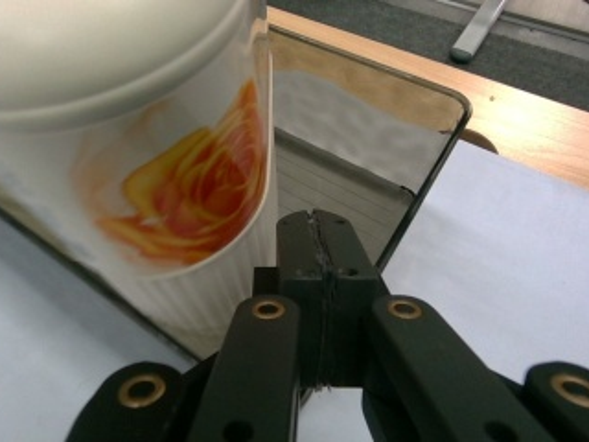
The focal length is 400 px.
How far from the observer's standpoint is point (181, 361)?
193mm

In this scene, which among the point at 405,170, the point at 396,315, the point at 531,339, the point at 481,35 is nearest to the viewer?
the point at 396,315

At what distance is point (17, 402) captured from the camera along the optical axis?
0.183m

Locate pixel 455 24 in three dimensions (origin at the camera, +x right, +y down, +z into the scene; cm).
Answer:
(53.5, -65.5, 135.5)

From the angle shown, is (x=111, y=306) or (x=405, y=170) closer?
(x=111, y=306)

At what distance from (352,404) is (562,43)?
4.988ft

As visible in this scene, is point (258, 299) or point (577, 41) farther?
point (577, 41)

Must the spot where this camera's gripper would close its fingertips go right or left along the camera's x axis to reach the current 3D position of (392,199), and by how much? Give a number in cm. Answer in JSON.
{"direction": "right", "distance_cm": 5.5}

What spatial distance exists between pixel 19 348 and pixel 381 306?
20.5 cm

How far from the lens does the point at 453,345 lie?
0.064 meters

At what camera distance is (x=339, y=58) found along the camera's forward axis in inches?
7.83

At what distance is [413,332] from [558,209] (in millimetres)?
220

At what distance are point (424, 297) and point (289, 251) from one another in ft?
0.457

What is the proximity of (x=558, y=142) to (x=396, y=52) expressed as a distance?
0.471 feet

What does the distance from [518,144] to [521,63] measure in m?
1.176

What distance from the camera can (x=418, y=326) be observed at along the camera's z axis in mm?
68

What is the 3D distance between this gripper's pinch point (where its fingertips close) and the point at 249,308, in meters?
0.042

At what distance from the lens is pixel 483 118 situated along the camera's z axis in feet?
0.994

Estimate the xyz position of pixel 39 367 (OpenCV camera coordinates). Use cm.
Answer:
(-12.7, 7.3, 19.1)

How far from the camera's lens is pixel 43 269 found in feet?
0.715

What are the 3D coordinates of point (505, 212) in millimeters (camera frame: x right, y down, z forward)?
(122, -5, 238)

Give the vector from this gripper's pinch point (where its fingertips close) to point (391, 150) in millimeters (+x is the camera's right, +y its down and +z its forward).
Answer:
(51, -48, 115)

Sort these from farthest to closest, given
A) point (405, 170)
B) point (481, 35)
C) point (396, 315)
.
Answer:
point (481, 35), point (405, 170), point (396, 315)

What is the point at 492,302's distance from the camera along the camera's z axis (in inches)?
8.30

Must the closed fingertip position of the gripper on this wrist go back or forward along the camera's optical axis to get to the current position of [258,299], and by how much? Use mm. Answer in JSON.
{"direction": "back", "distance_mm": 36}

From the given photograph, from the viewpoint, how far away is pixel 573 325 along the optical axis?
20.5 cm
